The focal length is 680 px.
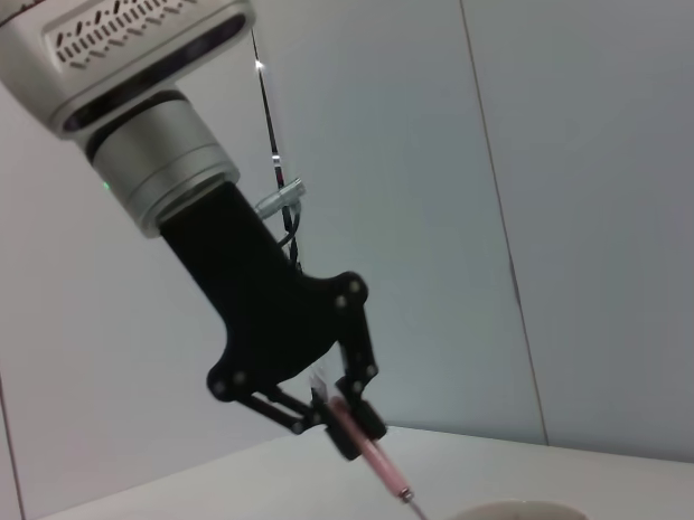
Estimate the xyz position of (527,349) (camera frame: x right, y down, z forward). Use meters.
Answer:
(0.194, 0.096, 0.728)

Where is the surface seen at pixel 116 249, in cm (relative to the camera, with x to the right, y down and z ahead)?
(-29.3, -1.3, 87.4)

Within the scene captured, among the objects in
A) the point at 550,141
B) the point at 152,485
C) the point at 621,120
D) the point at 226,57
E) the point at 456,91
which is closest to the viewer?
the point at 621,120

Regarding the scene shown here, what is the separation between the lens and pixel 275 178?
1.033 m

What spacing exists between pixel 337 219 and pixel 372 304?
0.433 ft

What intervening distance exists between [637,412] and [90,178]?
68.3cm

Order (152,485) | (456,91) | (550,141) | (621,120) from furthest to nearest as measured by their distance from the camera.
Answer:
(152,485) > (456,91) > (550,141) > (621,120)

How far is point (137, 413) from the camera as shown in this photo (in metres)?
0.867

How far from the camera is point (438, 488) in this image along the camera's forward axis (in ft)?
2.105

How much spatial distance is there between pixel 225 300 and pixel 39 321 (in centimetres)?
61.2

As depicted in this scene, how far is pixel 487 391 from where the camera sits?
2.564 ft

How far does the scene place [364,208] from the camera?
90.8 cm

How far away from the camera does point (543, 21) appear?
25.69 inches

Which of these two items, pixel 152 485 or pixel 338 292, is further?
pixel 152 485

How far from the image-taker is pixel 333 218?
0.965 m

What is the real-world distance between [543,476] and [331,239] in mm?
465

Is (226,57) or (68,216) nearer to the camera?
(68,216)

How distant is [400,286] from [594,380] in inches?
11.19

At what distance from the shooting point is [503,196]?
28.36 inches

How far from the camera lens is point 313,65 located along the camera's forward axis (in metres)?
0.949

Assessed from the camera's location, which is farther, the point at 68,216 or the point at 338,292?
the point at 68,216

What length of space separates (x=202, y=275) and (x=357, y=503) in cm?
42.5

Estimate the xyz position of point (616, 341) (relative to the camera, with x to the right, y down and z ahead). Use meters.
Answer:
(0.255, 0.077, 0.642)
